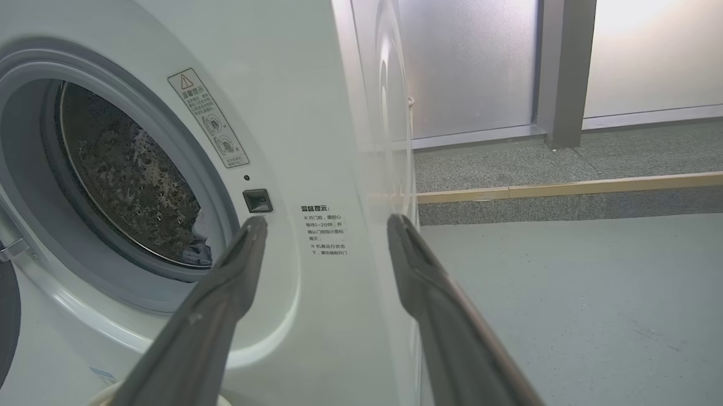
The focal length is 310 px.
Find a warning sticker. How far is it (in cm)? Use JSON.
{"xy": [185, 82], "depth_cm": 21.6}
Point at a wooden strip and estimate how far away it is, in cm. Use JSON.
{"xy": [632, 185], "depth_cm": 67.9}
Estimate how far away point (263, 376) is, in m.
0.353
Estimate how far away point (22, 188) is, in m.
0.349
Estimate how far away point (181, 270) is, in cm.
43.7
